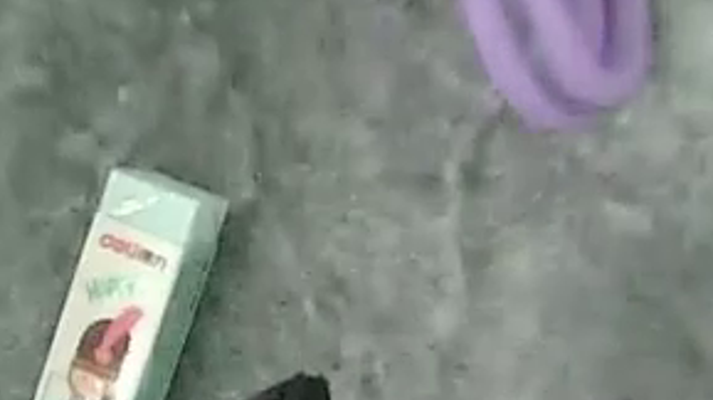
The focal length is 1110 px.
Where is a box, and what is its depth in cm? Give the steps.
Location: (151, 243)
Opposite edges: (52, 340), (171, 379)
Size in pixels = sqrt((171 - 52)^2 + (379 - 340)^2) = 125 px
True size: about 2.0 cm
Depth = focal length * true size / size in pixels = 1110 * 2.0 / 125 = 17.8 cm
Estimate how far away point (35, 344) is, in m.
0.194
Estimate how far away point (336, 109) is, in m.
0.187
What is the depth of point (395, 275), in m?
0.185
